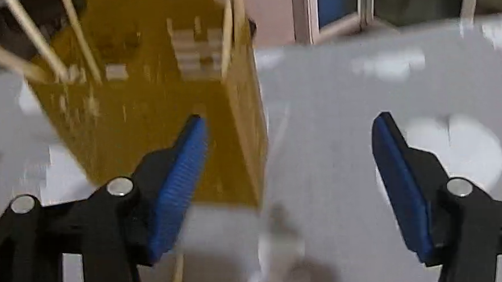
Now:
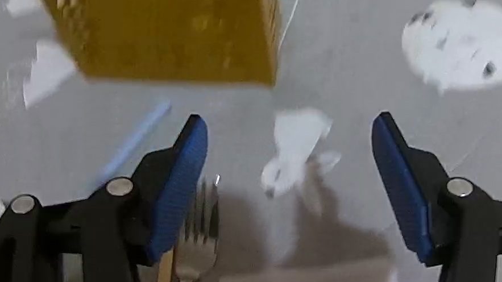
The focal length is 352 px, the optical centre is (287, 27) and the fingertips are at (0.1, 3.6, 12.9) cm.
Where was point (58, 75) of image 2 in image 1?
[71, 183]
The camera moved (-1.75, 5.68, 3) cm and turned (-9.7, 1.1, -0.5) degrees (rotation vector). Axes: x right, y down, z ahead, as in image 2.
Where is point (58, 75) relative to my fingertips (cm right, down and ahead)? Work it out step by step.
Same point in image 1: (71, 183)
Lens distortion: too large to triangulate
Estimated depth ≈ 23.9 cm
Right of the camera ≈ -18.6 cm
Down from the camera ≈ 4.0 cm
From the fingertips = (right, down, depth) − fingertips = (-18.6, 4.0, 23.9) − (0.1, 3.6, 12.9) = (-18.7, 0.4, 11.0) cm
Would closing now pinch that exact spot? no
